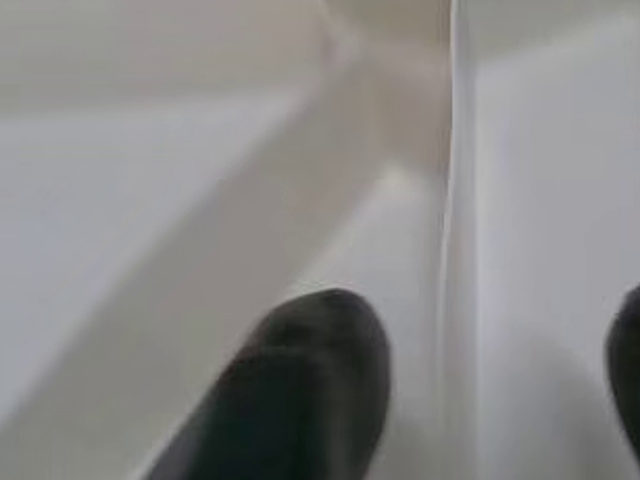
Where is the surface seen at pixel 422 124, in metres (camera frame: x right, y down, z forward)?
(0.021, -0.023, 0.166)

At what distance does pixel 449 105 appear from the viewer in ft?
0.543

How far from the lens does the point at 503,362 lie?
0.125 meters

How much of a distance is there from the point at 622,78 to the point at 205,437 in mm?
134

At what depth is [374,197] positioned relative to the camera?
160 mm

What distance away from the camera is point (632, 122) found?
6.30 inches

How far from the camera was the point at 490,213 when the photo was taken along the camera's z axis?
0.150m

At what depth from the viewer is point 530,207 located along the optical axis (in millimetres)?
149

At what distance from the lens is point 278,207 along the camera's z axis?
0.153 metres

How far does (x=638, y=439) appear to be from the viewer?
8.8 centimetres

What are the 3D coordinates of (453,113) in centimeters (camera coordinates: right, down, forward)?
(2.6, -2.4, 15.9)

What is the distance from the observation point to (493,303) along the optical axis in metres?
0.136

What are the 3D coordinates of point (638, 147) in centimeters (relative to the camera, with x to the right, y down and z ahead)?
(6.1, -1.8, 15.5)
